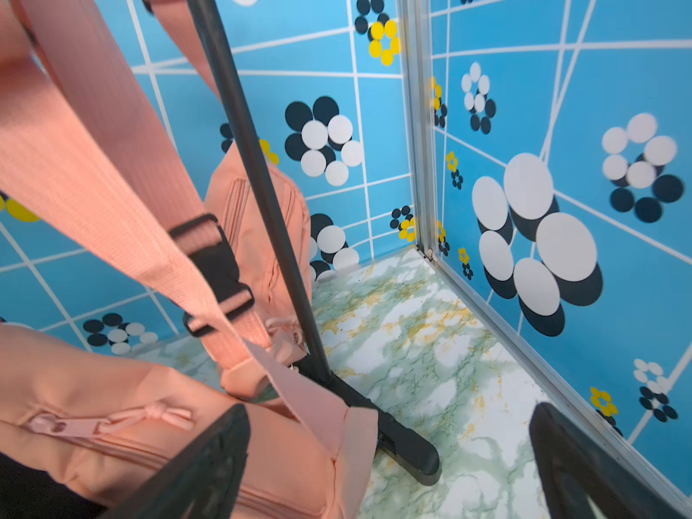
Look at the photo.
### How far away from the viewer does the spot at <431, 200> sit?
56 cm

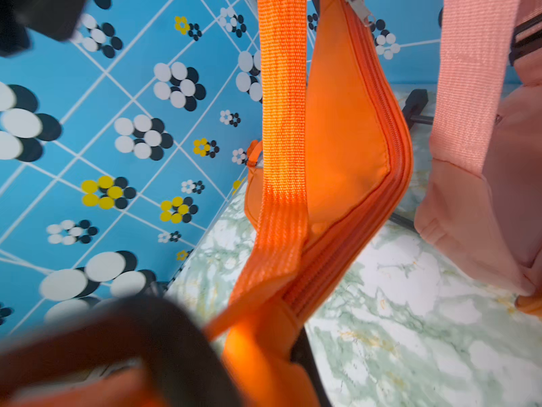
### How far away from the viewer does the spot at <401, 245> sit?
35 cm

